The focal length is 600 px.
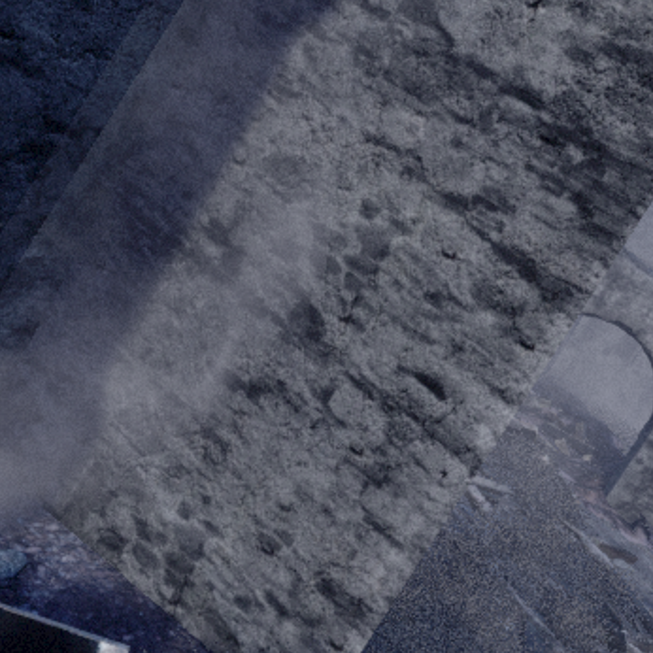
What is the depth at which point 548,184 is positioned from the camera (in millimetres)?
2701

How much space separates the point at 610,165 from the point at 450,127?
0.78 meters

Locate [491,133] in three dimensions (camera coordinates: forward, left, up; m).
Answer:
(2.78, -0.81, 0.94)

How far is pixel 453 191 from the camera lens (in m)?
2.86

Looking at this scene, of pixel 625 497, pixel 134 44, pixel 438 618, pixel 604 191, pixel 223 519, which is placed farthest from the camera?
pixel 625 497

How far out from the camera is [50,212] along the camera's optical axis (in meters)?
3.27

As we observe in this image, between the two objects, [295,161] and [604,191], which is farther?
[295,161]

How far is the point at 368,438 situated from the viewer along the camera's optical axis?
9.99 ft

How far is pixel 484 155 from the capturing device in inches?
110

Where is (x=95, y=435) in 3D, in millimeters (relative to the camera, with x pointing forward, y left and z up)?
(3593, 1246, -586)

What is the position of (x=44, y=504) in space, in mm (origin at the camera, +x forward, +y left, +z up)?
(3719, 1551, -988)

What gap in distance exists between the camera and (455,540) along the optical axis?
5340 mm

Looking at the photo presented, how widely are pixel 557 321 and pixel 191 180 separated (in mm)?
2058

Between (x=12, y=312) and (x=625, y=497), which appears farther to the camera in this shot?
(x=625, y=497)

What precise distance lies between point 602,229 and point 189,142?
7.22 feet

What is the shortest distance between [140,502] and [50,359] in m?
0.97

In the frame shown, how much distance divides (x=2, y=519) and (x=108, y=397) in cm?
79

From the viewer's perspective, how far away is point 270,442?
10.6ft

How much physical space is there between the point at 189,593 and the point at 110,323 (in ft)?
4.96

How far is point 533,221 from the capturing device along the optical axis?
8.96 feet

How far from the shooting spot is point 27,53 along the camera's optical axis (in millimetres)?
2658

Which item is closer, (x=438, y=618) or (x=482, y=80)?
(x=482, y=80)

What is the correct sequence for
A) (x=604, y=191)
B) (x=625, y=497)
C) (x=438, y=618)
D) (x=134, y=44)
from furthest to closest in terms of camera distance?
(x=625, y=497) > (x=438, y=618) > (x=134, y=44) > (x=604, y=191)
